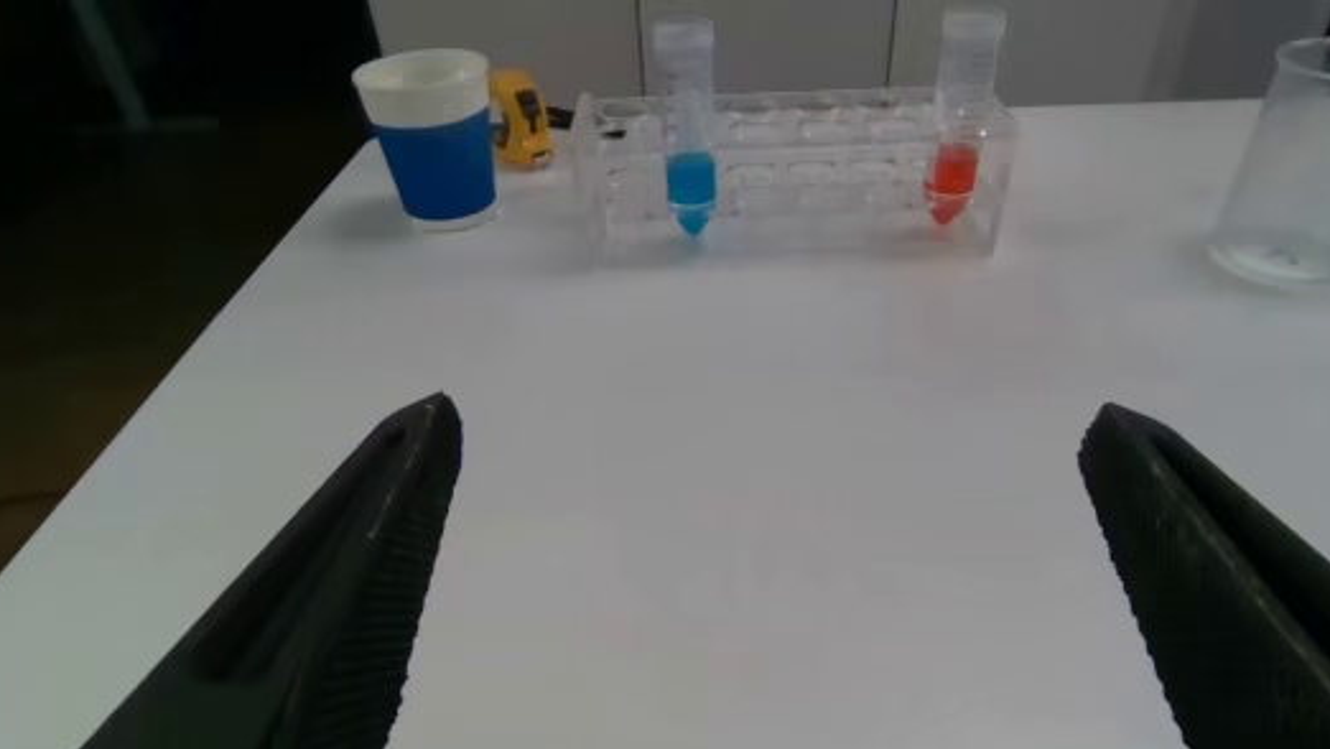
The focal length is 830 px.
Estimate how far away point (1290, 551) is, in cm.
8.2
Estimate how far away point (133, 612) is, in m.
0.289
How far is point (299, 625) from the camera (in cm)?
7.5
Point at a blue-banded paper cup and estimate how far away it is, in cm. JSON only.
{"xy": [421, 87], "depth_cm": 45.5}
